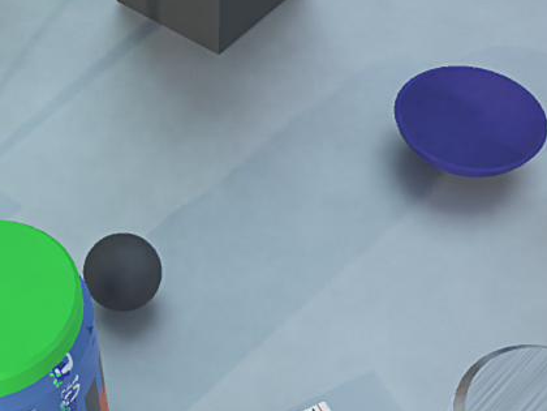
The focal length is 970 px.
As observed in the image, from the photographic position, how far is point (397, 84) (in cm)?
66.1

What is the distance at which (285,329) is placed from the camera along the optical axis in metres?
0.527

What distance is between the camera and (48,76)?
65.0 centimetres

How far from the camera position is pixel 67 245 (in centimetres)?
55.6
